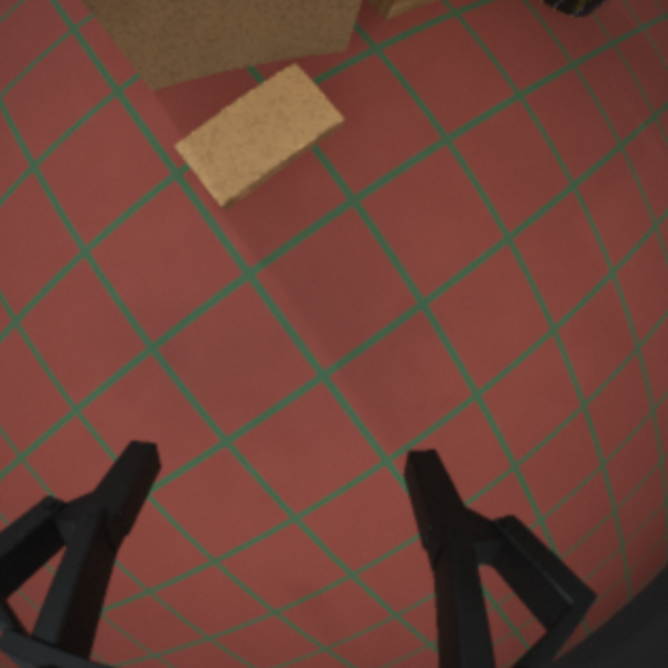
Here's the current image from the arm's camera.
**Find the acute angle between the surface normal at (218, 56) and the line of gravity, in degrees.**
About 90 deg

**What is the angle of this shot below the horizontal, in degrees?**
About 78 deg

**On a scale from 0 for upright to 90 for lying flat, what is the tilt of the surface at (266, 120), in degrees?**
About 90 deg

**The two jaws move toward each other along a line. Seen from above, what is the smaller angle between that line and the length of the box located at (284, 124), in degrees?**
About 38 deg

